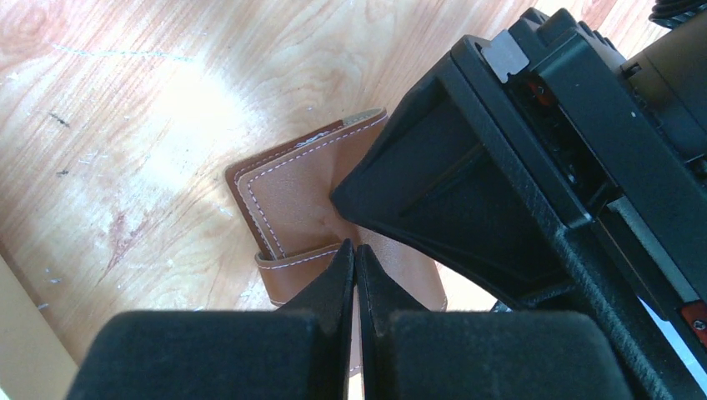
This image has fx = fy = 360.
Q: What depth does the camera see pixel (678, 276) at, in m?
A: About 0.076 meters
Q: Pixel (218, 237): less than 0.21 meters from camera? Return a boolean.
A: True
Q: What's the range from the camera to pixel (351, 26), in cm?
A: About 16.1 centimeters
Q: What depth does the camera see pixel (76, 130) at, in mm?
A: About 128 millimeters
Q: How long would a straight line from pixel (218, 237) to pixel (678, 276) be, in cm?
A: About 15.2 centimeters
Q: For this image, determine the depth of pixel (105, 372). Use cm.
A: About 3.0 centimeters
